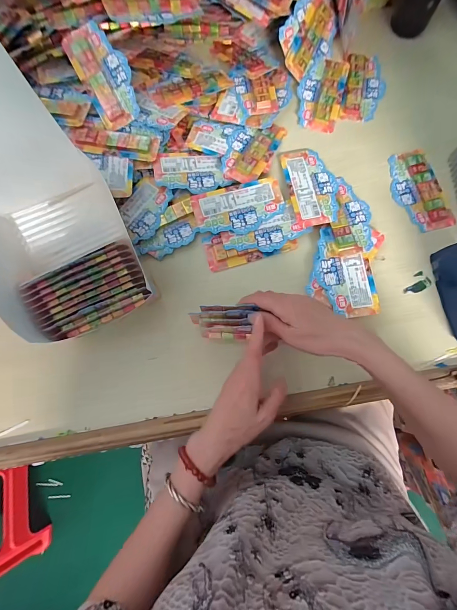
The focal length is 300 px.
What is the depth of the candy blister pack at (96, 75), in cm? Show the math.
Endpoints: (79, 27), (132, 121)
Physical span ~ 16.9 cm
Span in pixels = sqrt((132 - 79)**2 + (121 - 27)**2) = 108 px
Distance = focal length * physical span / span in pixels = 300 * 16.9 / 108 = 46.9 cm
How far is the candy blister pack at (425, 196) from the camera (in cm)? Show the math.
Endpoints: (398, 154), (432, 230)
Physical span ~ 13.9 cm
Span in pixels = sqrt((432 - 398)**2 + (230 - 154)**2) = 83 px
Distance = focal length * physical span / span in pixels = 300 * 13.9 / 83 = 50.2 cm
